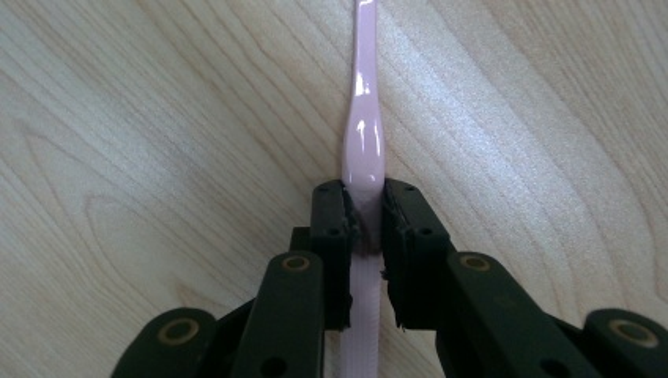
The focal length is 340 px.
Query: What's the depth of the pink toothbrush near 363,140 in this frame? No need to be exact. Spell it out.
Result: Four inches
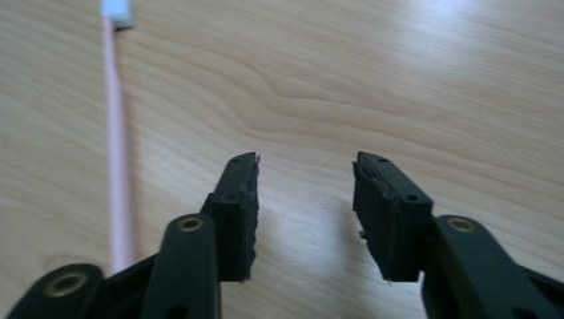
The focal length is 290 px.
Query: What's the depth of the toothbrush near 117,145 in this frame? No need to be exact. Spell it out.
Result: Six inches
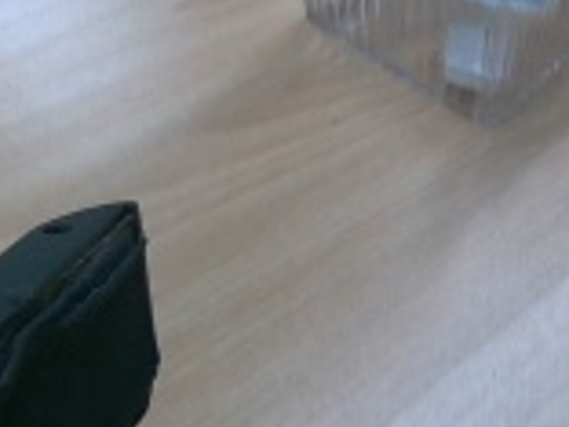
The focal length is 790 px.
Query: What's the depth of point 486,177 in this frame? No need to be exact. Spell it out.
Result: Nine inches
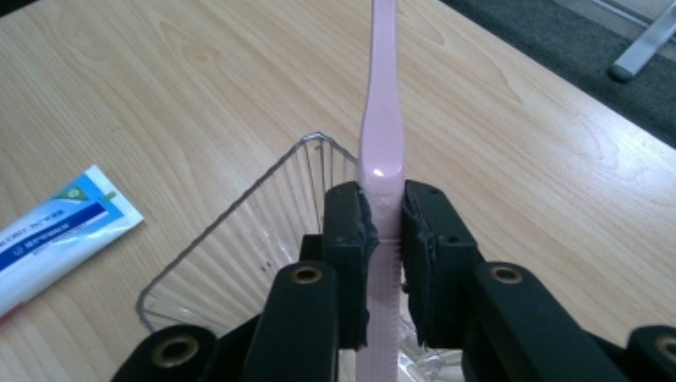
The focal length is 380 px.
Query: What's the depth of point 646,25 in this frame? No need to be exact. Spell it out.
Result: Forty-six inches
